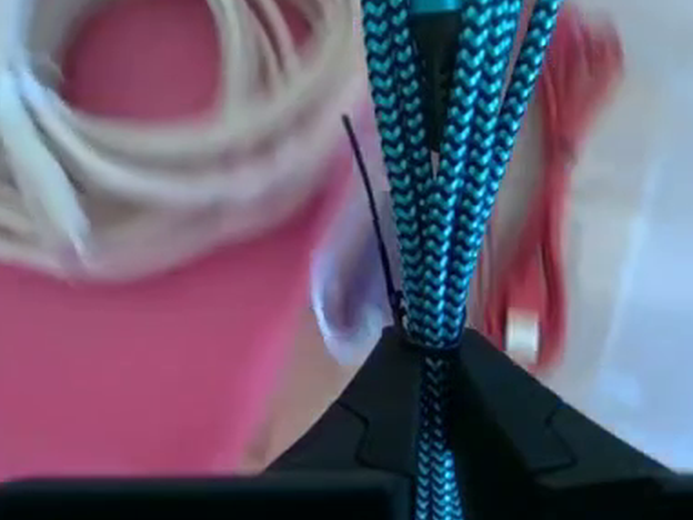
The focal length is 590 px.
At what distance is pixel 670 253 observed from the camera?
10.17 inches

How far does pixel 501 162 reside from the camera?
0.09 metres

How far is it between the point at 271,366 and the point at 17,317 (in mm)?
101

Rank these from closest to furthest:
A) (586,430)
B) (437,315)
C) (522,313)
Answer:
(586,430) → (437,315) → (522,313)

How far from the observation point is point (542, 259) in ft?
0.78

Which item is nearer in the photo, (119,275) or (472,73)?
(472,73)

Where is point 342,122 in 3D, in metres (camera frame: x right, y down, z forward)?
(-0.001, -0.048, 0.206)

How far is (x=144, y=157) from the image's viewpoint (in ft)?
0.67

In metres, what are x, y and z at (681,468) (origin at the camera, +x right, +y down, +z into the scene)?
(0.144, 0.089, 0.245)

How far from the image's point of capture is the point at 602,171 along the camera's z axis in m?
0.26

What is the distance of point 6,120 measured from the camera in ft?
0.63

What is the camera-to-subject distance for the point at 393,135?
8.6 cm

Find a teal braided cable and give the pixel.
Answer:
(462, 153)

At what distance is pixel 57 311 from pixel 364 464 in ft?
0.70

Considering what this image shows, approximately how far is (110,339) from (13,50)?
0.11 metres

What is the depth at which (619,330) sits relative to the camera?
252 millimetres

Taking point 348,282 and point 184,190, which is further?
point 348,282

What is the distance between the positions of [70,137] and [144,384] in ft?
0.33
